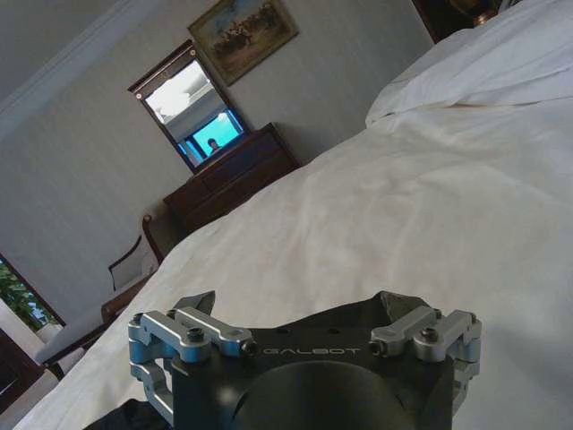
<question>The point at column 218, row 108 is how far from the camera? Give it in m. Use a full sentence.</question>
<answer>The point at column 218, row 108 has a depth from the camera of 3.287 metres.</answer>
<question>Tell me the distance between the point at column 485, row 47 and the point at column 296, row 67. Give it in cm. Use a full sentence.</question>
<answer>The distance of the point at column 485, row 47 from the point at column 296, row 67 is about 279.6 centimetres.</answer>
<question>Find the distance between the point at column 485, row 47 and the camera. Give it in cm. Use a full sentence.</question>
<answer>Measured from the camera, the point at column 485, row 47 is 61.5 centimetres away.</answer>
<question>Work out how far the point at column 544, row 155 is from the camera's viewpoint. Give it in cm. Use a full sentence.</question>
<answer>Relative to the camera, the point at column 544, row 155 sits at a depth of 35.9 centimetres.</answer>
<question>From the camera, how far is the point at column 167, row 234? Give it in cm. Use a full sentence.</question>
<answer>The z-distance from the camera to the point at column 167, row 234 is 312.9 centimetres.</answer>
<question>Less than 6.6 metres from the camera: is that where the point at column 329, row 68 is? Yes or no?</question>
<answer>yes</answer>
